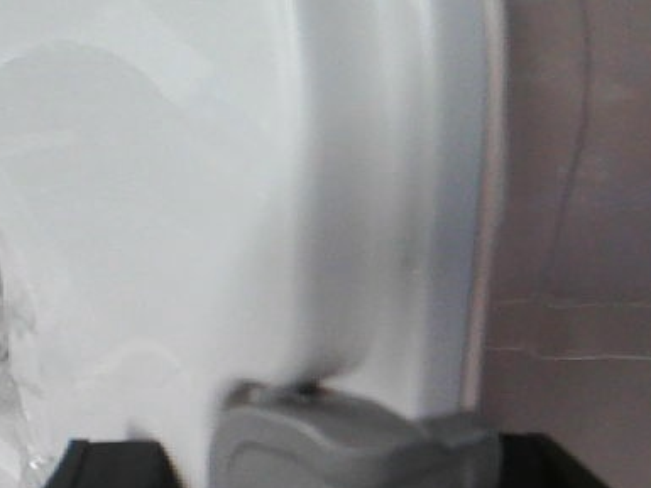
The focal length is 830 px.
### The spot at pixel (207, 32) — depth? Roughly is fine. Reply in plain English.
Seen from the camera, the spot at pixel (207, 32) lies at a depth of 90 mm.

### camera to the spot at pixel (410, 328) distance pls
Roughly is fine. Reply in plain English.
From the viewpoint of this photo, the spot at pixel (410, 328) is 92 mm away.

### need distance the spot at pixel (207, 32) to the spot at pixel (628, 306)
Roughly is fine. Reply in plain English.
The spot at pixel (207, 32) and the spot at pixel (628, 306) sit about 63 mm from each other.

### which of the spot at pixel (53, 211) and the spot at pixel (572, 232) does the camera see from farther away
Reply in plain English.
When the spot at pixel (53, 211) and the spot at pixel (572, 232) are compared by camera distance, the farther is the spot at pixel (53, 211).

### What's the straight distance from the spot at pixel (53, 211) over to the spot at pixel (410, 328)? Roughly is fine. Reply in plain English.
The straight-line distance between the spot at pixel (53, 211) and the spot at pixel (410, 328) is 60 mm.

